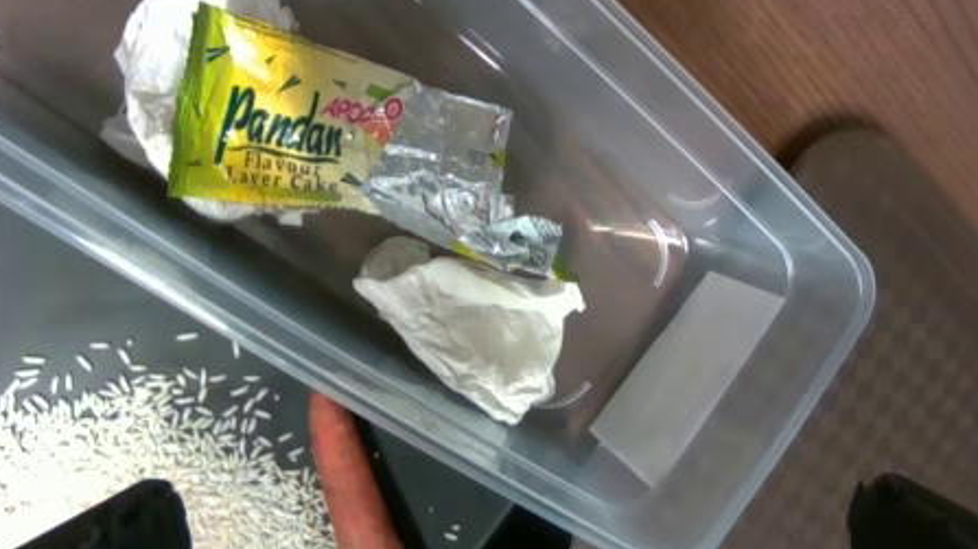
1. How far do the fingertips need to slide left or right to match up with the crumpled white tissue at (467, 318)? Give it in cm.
1.7 cm to the left.
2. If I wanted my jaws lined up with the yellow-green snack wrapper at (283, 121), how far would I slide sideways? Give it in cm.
That's 7.2 cm to the left.
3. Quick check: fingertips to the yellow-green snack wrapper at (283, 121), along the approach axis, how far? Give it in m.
Around 0.150 m forward.
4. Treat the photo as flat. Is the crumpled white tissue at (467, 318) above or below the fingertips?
In the photo, the crumpled white tissue at (467, 318) is above the fingertips.
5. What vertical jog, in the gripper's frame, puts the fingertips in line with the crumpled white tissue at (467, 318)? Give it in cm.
The gripper should go 6.1 cm down.
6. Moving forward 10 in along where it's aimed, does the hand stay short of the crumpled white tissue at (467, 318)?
Nope
